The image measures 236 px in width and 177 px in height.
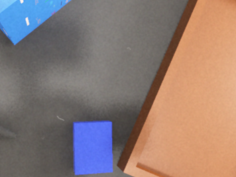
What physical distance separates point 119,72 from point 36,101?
70 millimetres

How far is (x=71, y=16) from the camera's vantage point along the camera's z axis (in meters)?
0.279

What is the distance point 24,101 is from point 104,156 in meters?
0.075

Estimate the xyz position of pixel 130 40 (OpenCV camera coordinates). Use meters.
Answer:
(0.010, -0.040, 0.288)

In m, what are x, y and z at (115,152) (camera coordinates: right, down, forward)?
(-0.002, 0.052, 0.284)

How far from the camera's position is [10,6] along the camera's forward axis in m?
0.178

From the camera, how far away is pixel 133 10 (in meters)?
0.289

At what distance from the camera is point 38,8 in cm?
22.3

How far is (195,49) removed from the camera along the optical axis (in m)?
0.296

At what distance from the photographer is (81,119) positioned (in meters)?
0.279

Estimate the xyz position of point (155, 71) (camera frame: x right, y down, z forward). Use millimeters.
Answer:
(31, -14, 292)

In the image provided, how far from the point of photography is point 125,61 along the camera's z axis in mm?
287

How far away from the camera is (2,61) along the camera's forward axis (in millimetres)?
269

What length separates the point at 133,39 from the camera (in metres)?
0.289
